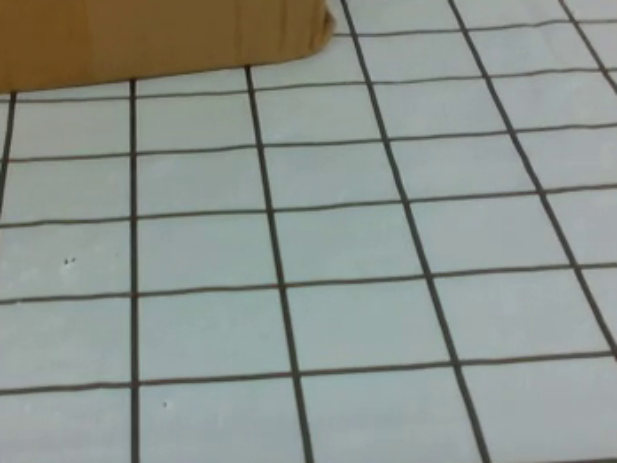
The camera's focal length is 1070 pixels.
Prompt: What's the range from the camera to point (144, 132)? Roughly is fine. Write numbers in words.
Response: Four hundred nine millimetres

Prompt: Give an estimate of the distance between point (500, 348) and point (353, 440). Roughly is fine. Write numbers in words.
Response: Fifty-eight millimetres

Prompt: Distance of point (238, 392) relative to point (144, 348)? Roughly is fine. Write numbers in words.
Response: Thirty-four millimetres

